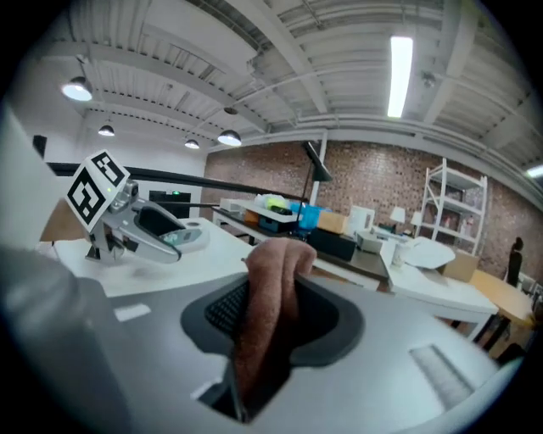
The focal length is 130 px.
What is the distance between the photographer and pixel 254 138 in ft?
11.88

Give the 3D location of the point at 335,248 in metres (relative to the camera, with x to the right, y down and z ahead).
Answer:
(0.261, 0.155, 0.494)

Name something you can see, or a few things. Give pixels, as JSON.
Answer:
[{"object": "brown cloth", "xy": [270, 313]}]

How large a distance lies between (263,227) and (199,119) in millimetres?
4829

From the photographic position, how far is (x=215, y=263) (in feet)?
0.96

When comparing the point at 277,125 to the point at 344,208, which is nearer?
the point at 344,208

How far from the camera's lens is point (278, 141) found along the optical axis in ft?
10.75

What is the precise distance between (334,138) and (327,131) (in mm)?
239

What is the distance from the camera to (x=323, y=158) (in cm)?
250.4

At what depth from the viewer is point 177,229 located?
0.707 ft

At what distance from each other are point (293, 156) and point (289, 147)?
0.32 metres

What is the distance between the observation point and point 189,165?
4.75 metres

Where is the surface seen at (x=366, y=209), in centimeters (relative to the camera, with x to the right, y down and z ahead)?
(73.5, -1.6, 87.4)

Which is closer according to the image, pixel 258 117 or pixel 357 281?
pixel 357 281

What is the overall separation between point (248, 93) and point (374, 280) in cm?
348.7

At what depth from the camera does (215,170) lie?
17.005 ft

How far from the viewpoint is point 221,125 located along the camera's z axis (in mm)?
3693
